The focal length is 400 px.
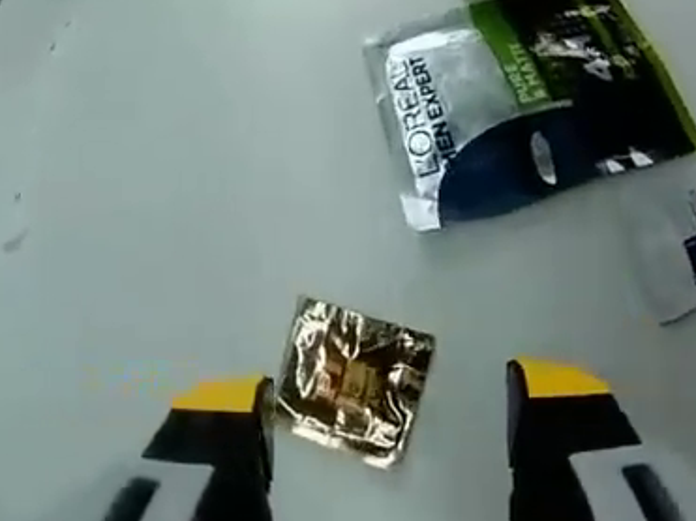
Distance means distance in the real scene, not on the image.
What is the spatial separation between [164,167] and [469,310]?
0.189 m

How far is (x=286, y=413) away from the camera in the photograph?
173 mm

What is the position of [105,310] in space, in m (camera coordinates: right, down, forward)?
(-0.152, 0.038, 0.216)

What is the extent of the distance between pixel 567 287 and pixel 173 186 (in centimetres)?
21.1

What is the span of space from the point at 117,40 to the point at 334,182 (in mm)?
270

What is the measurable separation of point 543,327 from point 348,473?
0.347ft

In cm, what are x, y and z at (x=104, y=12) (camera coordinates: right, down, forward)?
(-26.8, -24.0, 29.7)

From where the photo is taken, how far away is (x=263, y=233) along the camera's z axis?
0.628ft

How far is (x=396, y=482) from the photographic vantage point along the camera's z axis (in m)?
0.154

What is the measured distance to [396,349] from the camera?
164 millimetres

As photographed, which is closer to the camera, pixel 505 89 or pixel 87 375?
pixel 505 89

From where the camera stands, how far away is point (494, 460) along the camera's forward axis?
0.474 ft

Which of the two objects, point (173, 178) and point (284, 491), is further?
point (173, 178)

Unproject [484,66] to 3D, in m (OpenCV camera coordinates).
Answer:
(0.066, -0.093, 0.168)

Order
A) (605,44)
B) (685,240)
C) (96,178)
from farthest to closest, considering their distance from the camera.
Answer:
(96,178) > (605,44) > (685,240)

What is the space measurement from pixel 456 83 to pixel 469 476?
18.1cm

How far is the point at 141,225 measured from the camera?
8.53 inches

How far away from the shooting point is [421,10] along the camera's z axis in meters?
0.188

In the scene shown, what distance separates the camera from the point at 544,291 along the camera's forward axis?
0.491ft

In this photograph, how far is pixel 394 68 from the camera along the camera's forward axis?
184mm

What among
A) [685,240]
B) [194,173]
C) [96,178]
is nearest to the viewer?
[685,240]

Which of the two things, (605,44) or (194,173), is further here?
(194,173)

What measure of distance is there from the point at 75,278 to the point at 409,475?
238mm
